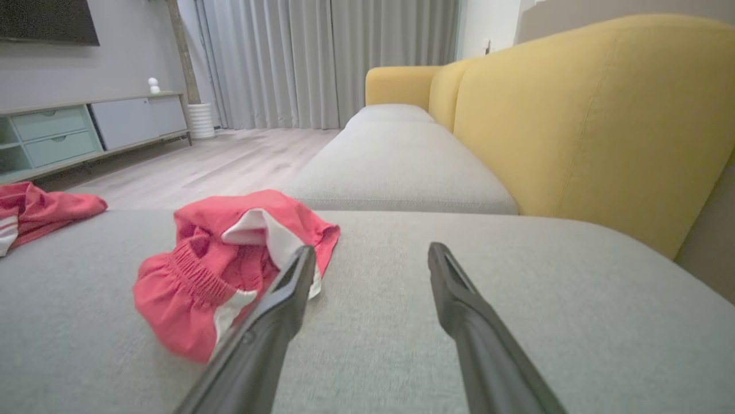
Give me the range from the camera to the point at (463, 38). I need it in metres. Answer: That's 2.795 metres.
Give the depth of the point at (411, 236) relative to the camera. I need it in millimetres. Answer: About 371 millimetres from the camera.
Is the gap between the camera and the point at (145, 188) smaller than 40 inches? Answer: no
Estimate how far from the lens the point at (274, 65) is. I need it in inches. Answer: It's about 135.0 inches away.
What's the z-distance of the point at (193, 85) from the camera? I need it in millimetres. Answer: Roughly 2996 millimetres from the viewpoint.
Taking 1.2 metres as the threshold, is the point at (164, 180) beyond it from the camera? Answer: yes
